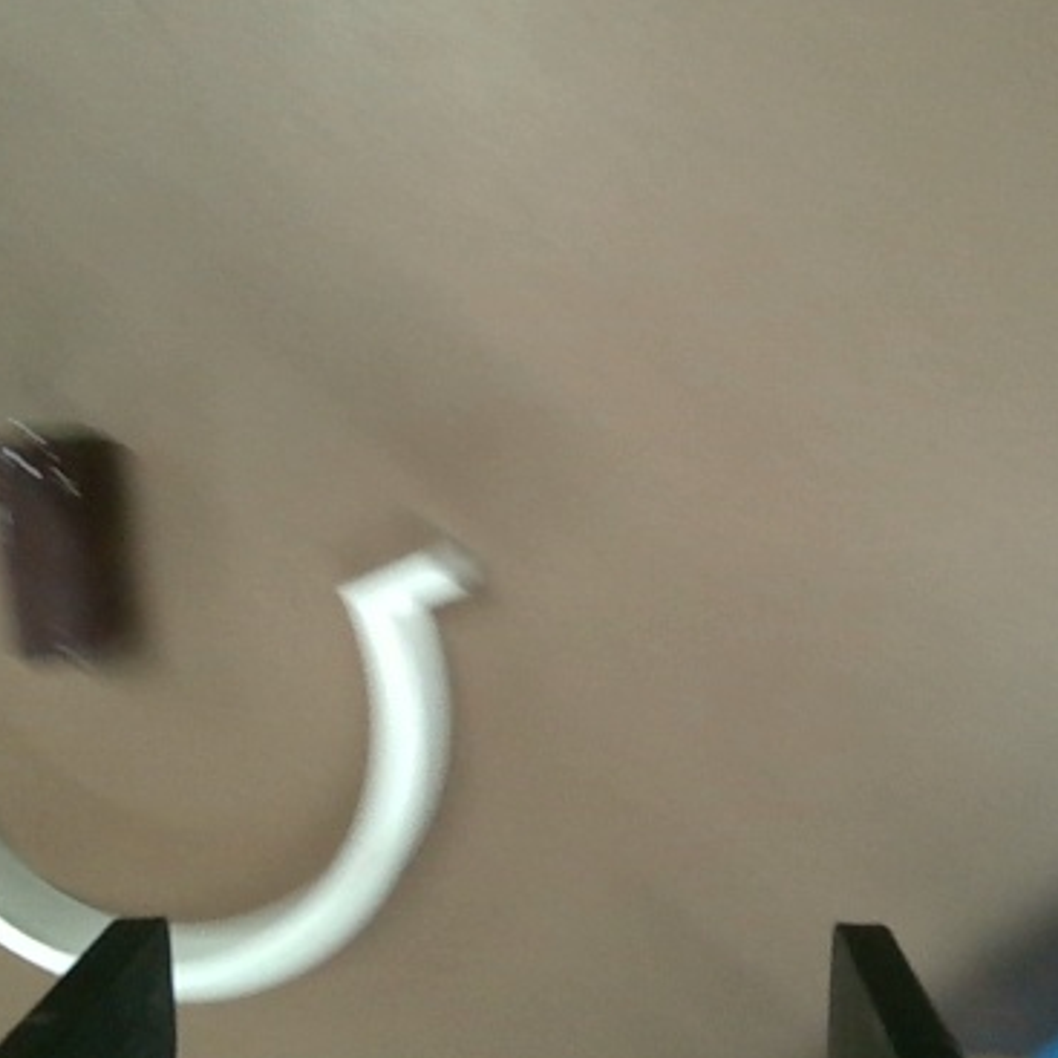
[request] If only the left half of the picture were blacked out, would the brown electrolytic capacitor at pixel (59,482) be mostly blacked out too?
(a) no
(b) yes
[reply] b
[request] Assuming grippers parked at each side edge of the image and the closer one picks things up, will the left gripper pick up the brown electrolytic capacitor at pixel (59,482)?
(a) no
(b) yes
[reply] b
